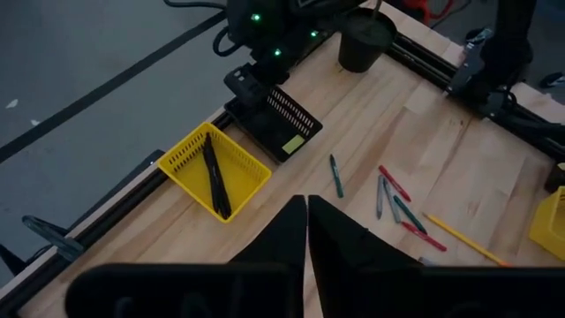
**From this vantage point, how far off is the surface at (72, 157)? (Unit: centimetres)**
131

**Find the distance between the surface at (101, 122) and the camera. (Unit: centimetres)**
141

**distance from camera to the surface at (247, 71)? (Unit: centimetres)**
41

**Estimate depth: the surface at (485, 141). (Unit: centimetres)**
63

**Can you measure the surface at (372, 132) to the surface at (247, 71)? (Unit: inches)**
12

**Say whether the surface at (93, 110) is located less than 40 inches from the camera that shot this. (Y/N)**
N

